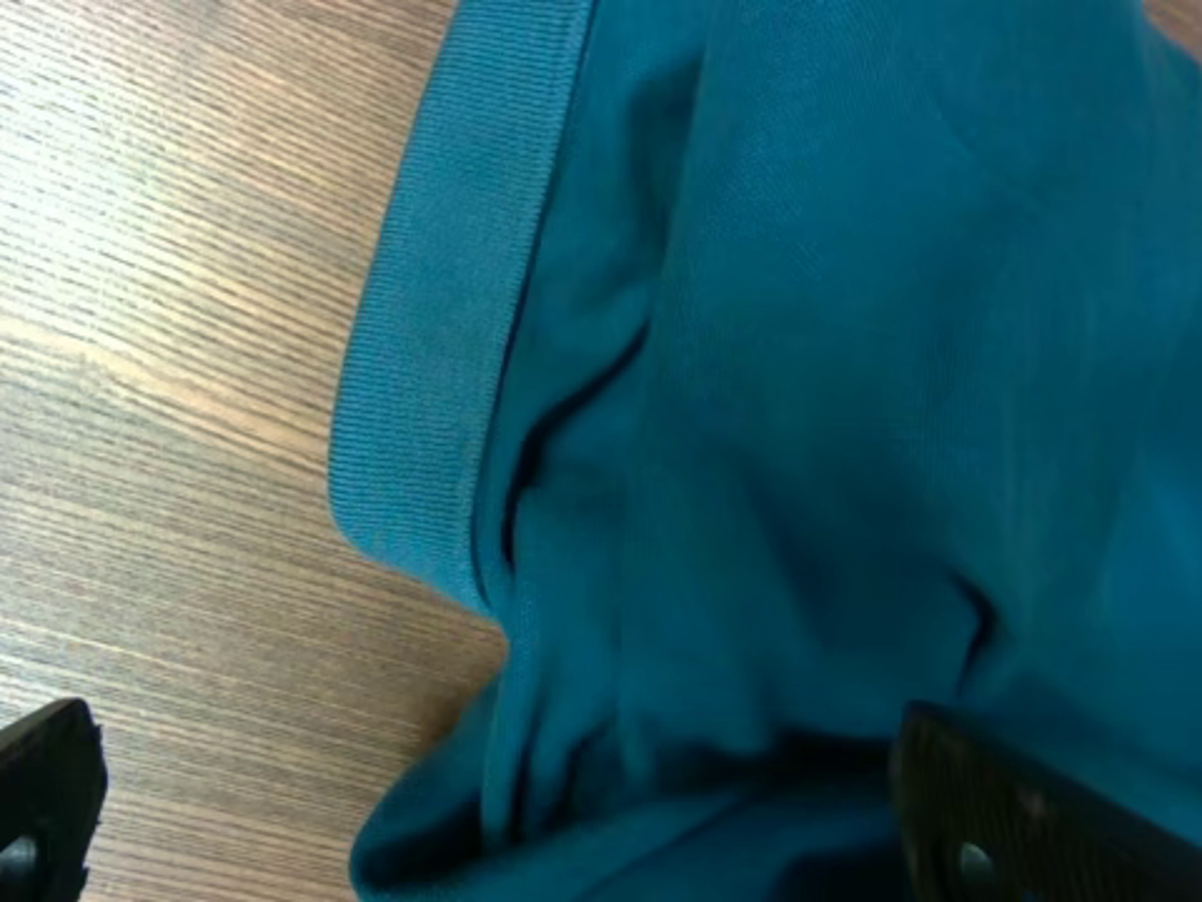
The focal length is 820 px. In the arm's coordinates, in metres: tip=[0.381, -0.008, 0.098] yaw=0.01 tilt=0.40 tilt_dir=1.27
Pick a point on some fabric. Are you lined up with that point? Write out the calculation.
Fabric: pixel (782, 271)
Spot straight below the gripper: (450, 583)
Offset right in the image ~ 0.070 m
Offset up in the image ~ 0.066 m
Image right, in the arm's axes = (cos(yaw), sin(yaw)) = (cos(0.01), sin(0.01)) = (1.000, 0.010)
Image up, in the arm's axes = (-sin(yaw), cos(yaw)) = (-0.010, 1.000)
Move = offset right * image right + offset up * image up = 0.070 * (1.000, 0.010) + 0.066 * (-0.010, 1.000) = (0.069, 0.067) m
New position = tip + move = (0.381, -0.008) + (0.069, 0.067) = (0.450, 0.059) m
Distance to move = sqrt(0.069**2 + 0.067**2) = 0.096 m
Lined up (within 0.02 m)? 0.096 >= 0.02, so no
